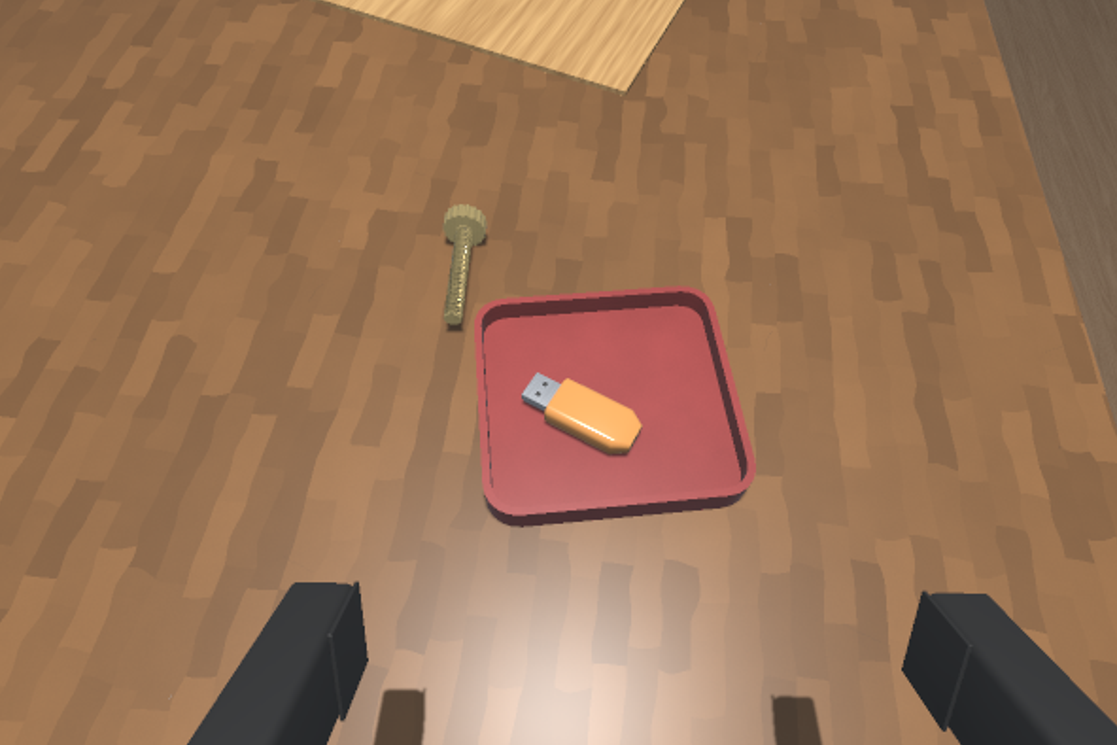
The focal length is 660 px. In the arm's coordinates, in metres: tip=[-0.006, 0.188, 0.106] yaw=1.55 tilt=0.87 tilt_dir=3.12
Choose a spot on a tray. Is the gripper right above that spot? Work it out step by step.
Tray: pixel (630, 367)
Spot straight below the gripper: (599, 690)
Gap right in the image ≈ 0.013 m
Gap up in the image ≈ 0.125 m
Image right, in the arm's axes = (cos(yaw), sin(yaw)) = (cos(1.55), sin(1.55)) = (0.021, 1.000)
Image up, in the arm's axes = (-sin(yaw), cos(yaw)) = (-1.000, 0.021)
Move = gap right × image right + gap up × image up = 0.013 × (0.021, 1.000) + 0.125 × (-1.000, 0.021) = (-0.125, 0.016) m
New position = tip + move = (-0.006, 0.188) + (-0.125, 0.016) = (-0.131, 0.204) m
Distance to move = √((-0.125)² + 0.016²) = 0.126 m
Lined up (within 0.02 m)? 0.126 ≥ 0.02, so no
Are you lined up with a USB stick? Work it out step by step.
USB stick: pixel (584, 413)
Spot straight below the gripper: (599, 690)
Gap right in the image ≈ -0.006 m
Gap up in the image ≈ 0.097 m
Image right, in the arm's axes = (cos(yaw), sin(yaw)) = (cos(1.55), sin(1.55)) = (0.021, 1.000)
Image up, in the arm's axes = (-sin(yaw), cos(yaw)) = (-1.000, 0.021)
Move = gap right × image right + gap up × image up = -0.006 × (0.021, 1.000) + 0.097 × (-1.000, 0.021) = (-0.097, -0.004) m
New position = tip + move = (-0.006, 0.188) + (-0.097, -0.004) = (-0.103, 0.184) m
Distance to move = √((-0.097)² + (-0.004)²) = 0.097 m
Lined up (within 0.02 m)? 0.097 ≥ 0.02, so no
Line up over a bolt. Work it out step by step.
Bolt: pixel (463, 235)
Spot straight below the gripper: (599, 690)
Gap right in the image ≈ -0.060 m
Gap up in the image ≈ 0.186 m
Image right, in the arm's axes = (cos(yaw), sin(yaw)) = (cos(1.55), sin(1.55)) = (0.021, 1.000)
Image up, in the arm's axes = (-sin(yaw), cos(yaw)) = (-1.000, 0.021)
Move = gap right × image right + gap up × image up = -0.060 × (0.021, 1.000) + 0.186 × (-1.000, 0.021) = (-0.187, -0.056) m
New position = tip + move = (-0.006, 0.188) + (-0.187, -0.056) = (-0.193, 0.132) m
Distance to move = √((-0.187)² + (-0.056)²) = 0.195 m
Lined up before moving (within 0.02 m)? 0.195 ≥ 0.02, so no
